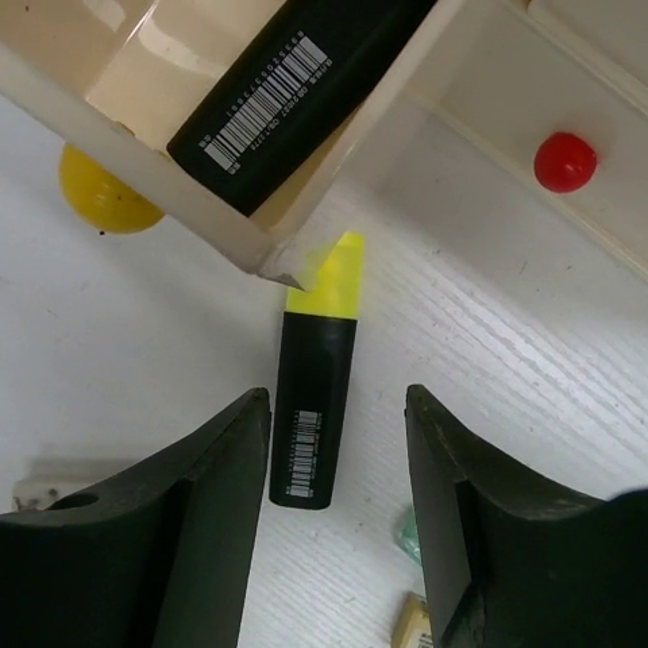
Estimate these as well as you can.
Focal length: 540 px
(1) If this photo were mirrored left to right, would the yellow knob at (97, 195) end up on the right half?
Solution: yes
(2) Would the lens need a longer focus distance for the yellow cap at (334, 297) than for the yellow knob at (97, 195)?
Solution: yes
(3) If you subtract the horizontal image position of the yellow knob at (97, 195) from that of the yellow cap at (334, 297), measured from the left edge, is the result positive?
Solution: yes
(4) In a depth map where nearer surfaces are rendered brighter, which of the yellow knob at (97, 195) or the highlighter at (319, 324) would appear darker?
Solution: the highlighter
